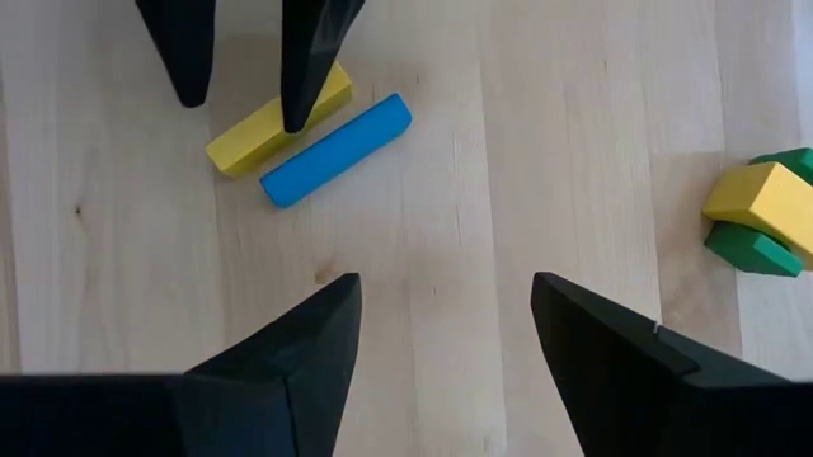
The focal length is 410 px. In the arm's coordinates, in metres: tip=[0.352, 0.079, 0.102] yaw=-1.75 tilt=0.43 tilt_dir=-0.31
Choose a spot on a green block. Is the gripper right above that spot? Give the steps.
Green block: at (752, 249)
Going straight down, the gripper lands at: (411, 279)
Offset right in the image ≈ 0.171 m
Offset up in the image ≈ 0.016 m
Image right, in the arm's axes = (cos(yaw), sin(yaw)) = (cos(-1.75), sin(-1.75)) = (-0.178, -0.984)
Image up, in the arm's axes = (-sin(yaw), cos(yaw)) = (0.984, -0.178)
Move = offset right * image right + offset up * image up = 0.171 * (-0.178, -0.984) + 0.016 * (0.984, -0.178) = (-0.015, -0.171) m
Target = tip + move = (0.352, 0.079) + (-0.015, -0.171) = (0.337, -0.092) m
Length of the move = sqrt((-0.015)^2 + (-0.171)^2) = 0.172 m
Lined up (within 0.02 m)? 0.172 >= 0.02, so no
